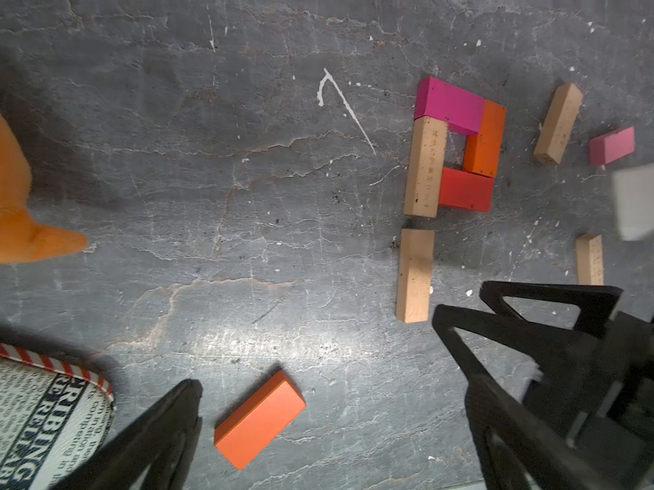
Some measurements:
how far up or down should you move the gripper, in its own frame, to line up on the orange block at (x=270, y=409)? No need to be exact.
Down by 10 cm.

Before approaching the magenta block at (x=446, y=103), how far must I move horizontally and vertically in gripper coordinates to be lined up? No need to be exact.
Right by 9 cm, up by 8 cm.

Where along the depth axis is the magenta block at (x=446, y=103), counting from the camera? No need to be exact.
~23 cm.

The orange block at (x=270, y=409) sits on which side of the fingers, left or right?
Left.

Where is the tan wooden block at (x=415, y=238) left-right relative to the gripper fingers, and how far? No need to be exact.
Right by 7 cm.

